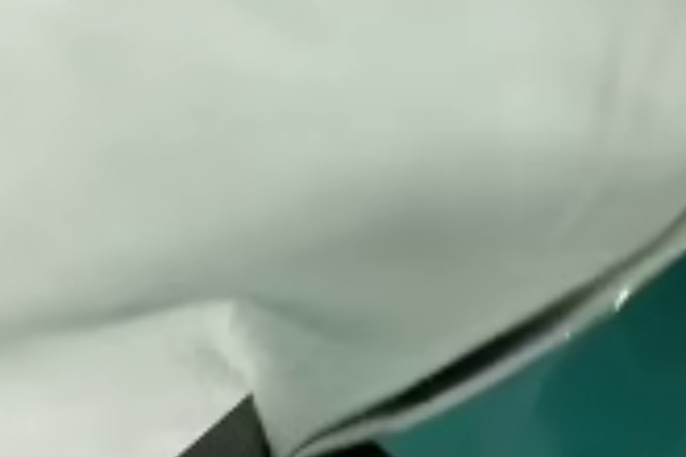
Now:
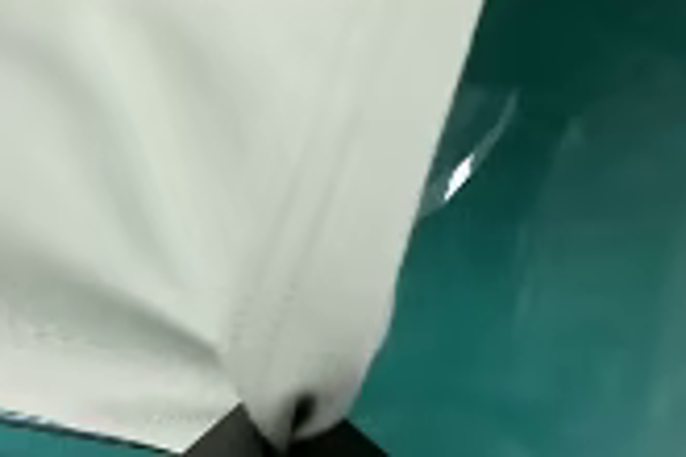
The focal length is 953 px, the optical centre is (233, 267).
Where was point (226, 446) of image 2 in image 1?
on the gripper
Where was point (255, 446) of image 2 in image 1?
on the gripper
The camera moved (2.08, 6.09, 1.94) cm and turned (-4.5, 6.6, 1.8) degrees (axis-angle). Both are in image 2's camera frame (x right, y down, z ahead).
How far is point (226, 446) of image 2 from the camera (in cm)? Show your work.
In image 1: it moves with the camera, so can't triangulate
Depth by eye ~ 13.8 cm
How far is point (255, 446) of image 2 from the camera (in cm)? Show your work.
In image 1: it moves with the camera, so can't triangulate
Depth by eye ~ 13.8 cm
